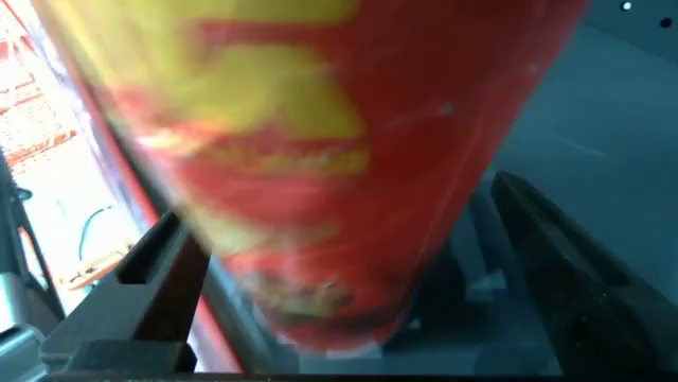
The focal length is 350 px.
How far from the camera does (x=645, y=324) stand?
0.214ft

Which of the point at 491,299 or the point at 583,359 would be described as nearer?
the point at 583,359

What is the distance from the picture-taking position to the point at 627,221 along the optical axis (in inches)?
7.15

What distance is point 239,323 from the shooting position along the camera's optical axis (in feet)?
0.505

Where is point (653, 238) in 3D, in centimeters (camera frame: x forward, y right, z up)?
(17.6, 16.1, -2.4)

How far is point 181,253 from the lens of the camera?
8.4cm

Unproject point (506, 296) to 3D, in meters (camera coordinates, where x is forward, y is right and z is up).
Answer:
(0.155, 0.076, -0.047)

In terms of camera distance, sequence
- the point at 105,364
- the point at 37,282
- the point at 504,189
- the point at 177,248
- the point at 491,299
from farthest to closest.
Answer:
1. the point at 37,282
2. the point at 491,299
3. the point at 504,189
4. the point at 177,248
5. the point at 105,364

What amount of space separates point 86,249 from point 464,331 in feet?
4.355

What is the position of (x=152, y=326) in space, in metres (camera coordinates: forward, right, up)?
(0.070, -0.037, -0.027)

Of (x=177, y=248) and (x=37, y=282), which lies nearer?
(x=177, y=248)

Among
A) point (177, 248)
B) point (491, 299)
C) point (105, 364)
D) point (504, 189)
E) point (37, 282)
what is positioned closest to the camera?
point (105, 364)

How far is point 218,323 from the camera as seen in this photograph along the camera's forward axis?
0.511 ft

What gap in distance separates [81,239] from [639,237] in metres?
1.390

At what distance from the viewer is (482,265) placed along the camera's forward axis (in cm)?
16.4

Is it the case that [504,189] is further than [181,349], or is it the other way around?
[504,189]

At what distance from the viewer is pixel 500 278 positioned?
160 millimetres

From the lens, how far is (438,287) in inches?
6.23

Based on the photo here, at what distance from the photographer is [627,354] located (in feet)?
0.211

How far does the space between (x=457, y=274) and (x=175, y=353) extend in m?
0.132

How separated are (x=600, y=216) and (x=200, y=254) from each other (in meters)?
0.198

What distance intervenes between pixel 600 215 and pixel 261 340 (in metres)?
0.184

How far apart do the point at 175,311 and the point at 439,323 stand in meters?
0.111
